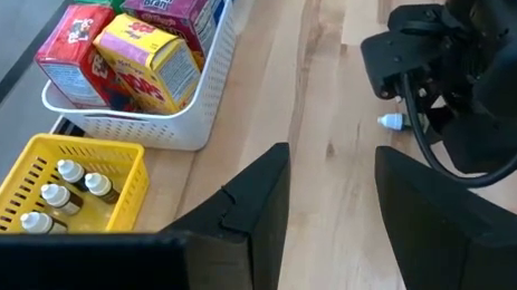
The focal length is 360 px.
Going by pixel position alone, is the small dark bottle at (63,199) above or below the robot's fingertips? below
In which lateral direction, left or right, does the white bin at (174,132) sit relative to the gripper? left
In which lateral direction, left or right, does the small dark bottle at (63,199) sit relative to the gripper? left
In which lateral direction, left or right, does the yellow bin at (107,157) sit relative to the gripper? left
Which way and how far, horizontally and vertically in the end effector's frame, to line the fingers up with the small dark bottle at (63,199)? left by 228 mm, then down by 145 mm
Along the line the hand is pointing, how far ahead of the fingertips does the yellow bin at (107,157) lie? about 206 mm
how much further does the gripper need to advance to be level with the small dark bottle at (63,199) about 179 mm
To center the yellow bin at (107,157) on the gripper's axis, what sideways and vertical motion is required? left by 195 mm, then down by 118 mm
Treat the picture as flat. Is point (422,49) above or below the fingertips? above
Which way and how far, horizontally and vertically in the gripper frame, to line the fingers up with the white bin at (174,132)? left by 129 mm, then down by 93 mm
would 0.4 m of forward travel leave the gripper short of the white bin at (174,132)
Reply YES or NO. NO
